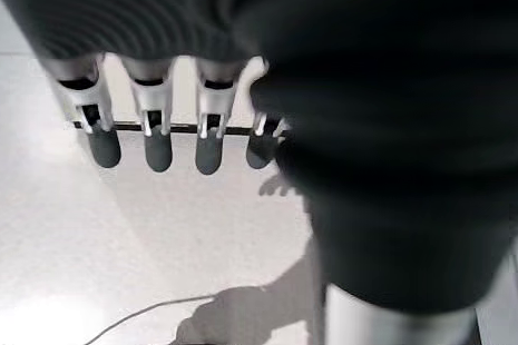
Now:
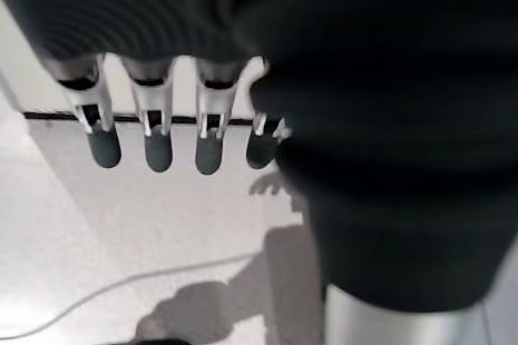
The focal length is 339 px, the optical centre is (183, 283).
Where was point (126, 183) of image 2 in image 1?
[168, 191]
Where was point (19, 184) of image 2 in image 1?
[70, 190]
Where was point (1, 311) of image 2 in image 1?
[53, 310]
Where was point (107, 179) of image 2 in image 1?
[151, 187]
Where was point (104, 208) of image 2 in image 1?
[148, 215]
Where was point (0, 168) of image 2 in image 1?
[53, 175]
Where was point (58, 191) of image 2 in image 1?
[106, 198]
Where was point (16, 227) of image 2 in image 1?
[67, 231]
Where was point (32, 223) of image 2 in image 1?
[82, 227]
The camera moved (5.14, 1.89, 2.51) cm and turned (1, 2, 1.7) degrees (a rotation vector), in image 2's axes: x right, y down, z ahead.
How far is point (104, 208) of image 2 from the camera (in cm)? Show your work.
In image 1: (148, 215)
Lens distortion: small
Without the rotation = (148, 215) rotated by (-1, -2, -1.7) degrees = (134, 222)
Parallax in x = 134 − 104 = 30 px
Pixels from centre = 134 − 183 = -49 px
Depth = (focal length × move right − pixels from centre × move ahead) / parallax = (339 × 5.14 − (-49) × 2.51) / 30 = (1742.46 − (-122.99)) / 30 = 1865.45 / 30 = 62.2 cm
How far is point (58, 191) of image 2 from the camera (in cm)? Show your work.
In image 1: (106, 198)
Lens distortion: small
Without the rotation = (106, 198) rotated by (-1, -2, -1.7) degrees = (91, 206)
Parallax in x = 91 − 58 = 33 px
Pixels from centre = 91 − 183 = -92 px
Depth = (focal length × move right − pixels from centre × move ahead) / parallax = (339 × 5.14 − (-92) × 2.51) / 33 = (1742.46 − (-230.92)) / 33 = 1973.38 / 33 = 59.8 cm
